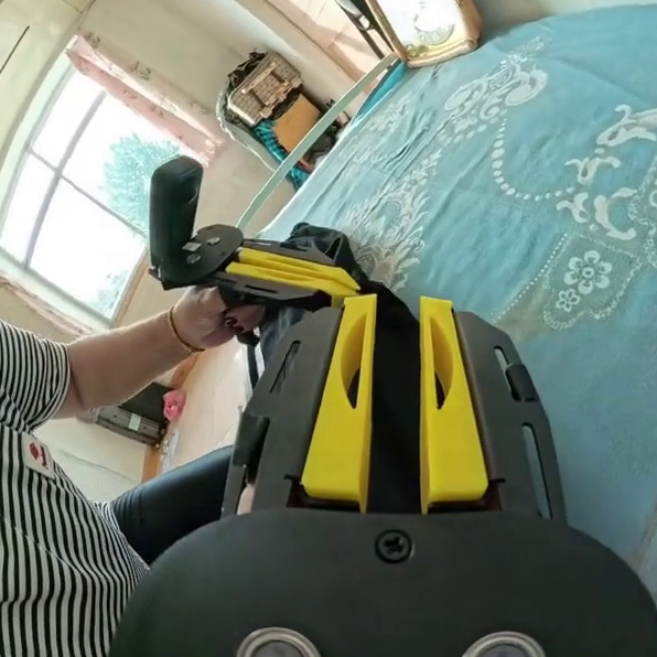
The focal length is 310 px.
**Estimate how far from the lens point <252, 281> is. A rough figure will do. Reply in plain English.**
I'd estimate 21 centimeters.

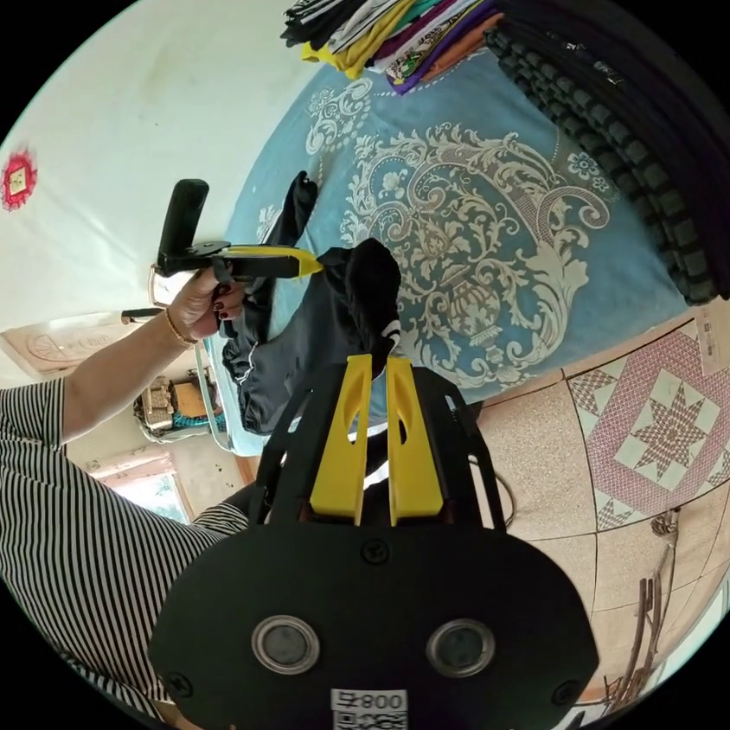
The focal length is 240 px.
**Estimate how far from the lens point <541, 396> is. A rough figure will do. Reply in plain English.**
I'd estimate 70 centimeters.

